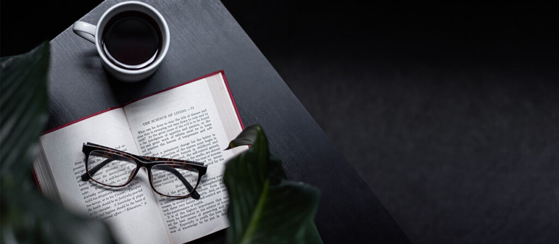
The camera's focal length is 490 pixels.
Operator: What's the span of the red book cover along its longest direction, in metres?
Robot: I'd put the red book cover at 0.251 metres.
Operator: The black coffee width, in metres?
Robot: About 0.065 metres.
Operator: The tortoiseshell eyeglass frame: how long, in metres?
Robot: Best guess, 0.134 metres.
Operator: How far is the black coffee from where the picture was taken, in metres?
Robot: Estimated at 0.525 metres.
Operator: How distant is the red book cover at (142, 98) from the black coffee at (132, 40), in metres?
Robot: Somewhere around 0.071 metres.
